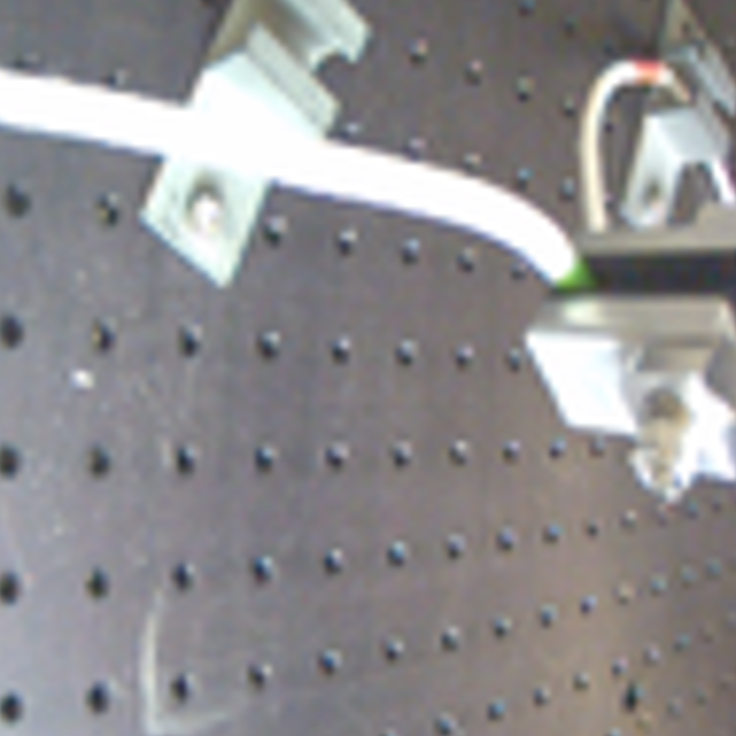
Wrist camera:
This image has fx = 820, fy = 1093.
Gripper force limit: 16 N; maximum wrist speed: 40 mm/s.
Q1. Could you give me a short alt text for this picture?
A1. A thick white cable runs past pale metal brackets in front of a dark perforated panel.

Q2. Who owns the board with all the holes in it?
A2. Can't tell from the photo.

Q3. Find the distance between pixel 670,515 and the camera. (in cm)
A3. About 36.4 centimetres from the camera.

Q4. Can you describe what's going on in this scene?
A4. A blurry close-up shows a dark panel covered in rows of small holes. A thick white cable crosses the upper part, passing a pale bracket and ending in a bit of green near a dark slot on the right. More shiny, pale fittings and a thinner, curved wire with a red mark are on the right side.

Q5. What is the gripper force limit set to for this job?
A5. The gripper force limit is 16 N.

